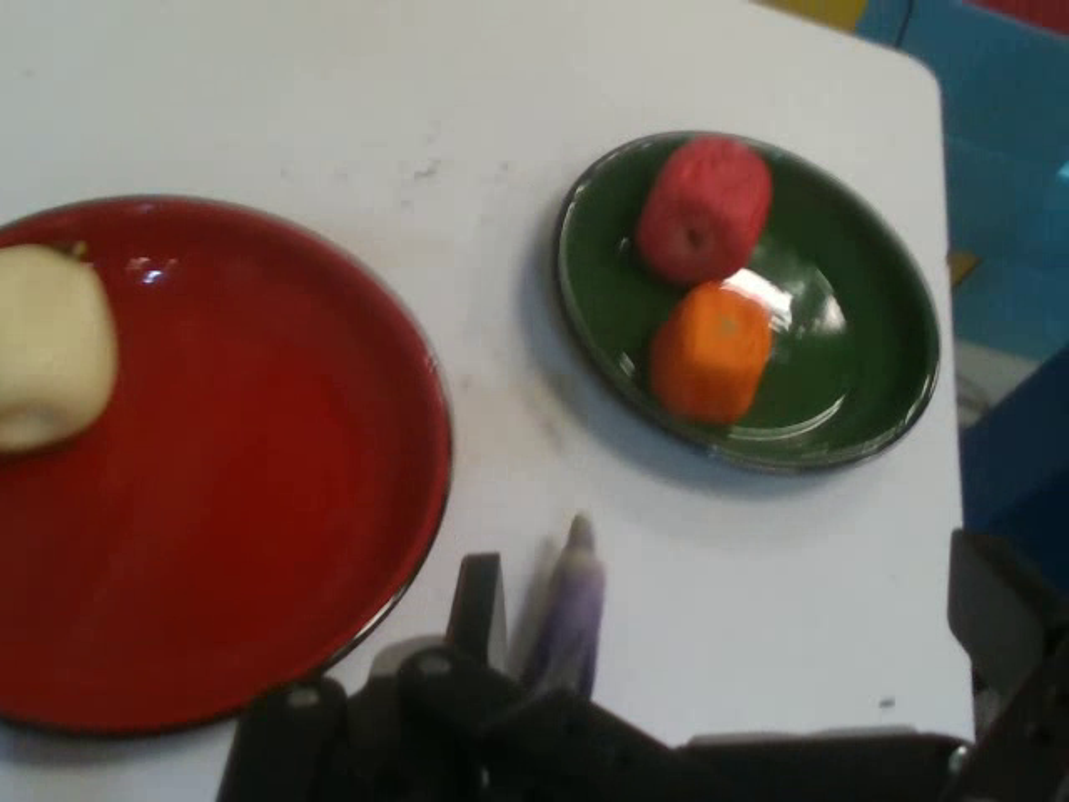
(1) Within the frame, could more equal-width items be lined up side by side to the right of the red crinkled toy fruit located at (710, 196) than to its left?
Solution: no
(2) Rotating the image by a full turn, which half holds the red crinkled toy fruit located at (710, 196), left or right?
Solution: right
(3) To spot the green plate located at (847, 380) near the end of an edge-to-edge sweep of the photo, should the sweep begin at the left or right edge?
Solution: left
